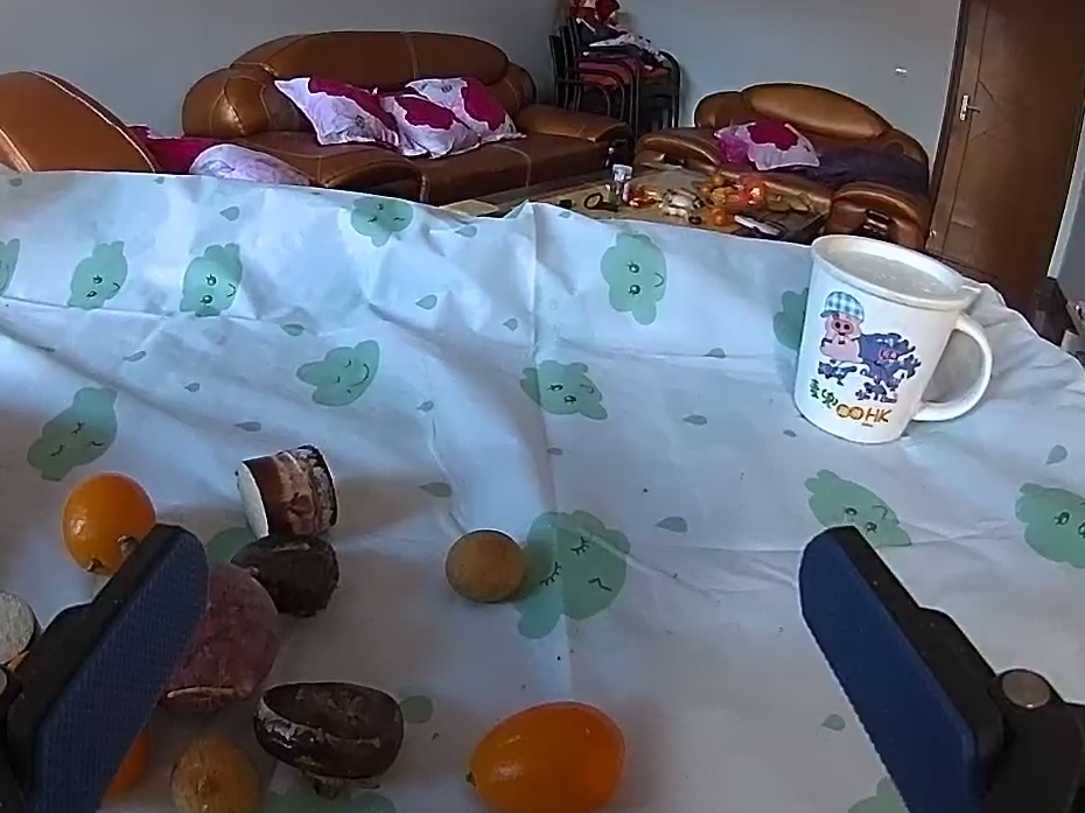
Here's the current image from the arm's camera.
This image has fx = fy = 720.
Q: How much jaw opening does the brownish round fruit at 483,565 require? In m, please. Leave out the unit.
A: 0.028
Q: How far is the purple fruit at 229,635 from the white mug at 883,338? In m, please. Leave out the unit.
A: 0.328
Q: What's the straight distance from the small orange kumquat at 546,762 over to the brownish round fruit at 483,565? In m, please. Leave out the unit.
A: 0.089
